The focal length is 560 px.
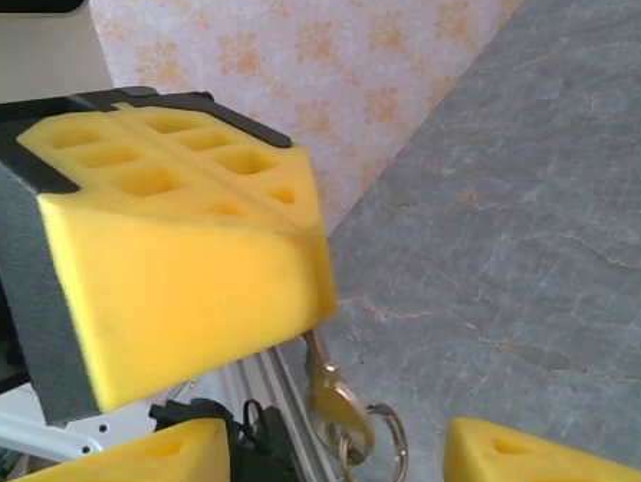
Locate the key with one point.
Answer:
(326, 389)

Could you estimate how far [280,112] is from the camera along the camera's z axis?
700mm

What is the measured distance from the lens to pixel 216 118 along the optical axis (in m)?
0.119

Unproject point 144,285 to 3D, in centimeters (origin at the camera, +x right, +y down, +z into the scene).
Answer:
(-2.4, 0.6, 7.8)

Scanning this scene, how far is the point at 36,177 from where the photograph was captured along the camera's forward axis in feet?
0.270

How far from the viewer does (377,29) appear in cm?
69.6

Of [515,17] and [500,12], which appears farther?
[500,12]

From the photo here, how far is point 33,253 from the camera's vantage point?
8.4 centimetres

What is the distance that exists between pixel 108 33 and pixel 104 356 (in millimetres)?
615

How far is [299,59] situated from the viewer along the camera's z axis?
681mm

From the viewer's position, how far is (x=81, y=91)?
0.136m

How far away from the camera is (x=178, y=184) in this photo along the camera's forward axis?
0.089 meters

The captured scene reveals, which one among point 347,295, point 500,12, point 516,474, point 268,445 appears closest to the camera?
point 516,474

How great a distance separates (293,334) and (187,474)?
0.074 feet

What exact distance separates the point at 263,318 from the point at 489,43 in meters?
0.689

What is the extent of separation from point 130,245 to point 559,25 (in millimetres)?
639

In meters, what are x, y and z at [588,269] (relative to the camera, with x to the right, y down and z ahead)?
(0.198, 0.021, 0.409)

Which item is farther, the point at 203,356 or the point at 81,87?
the point at 81,87
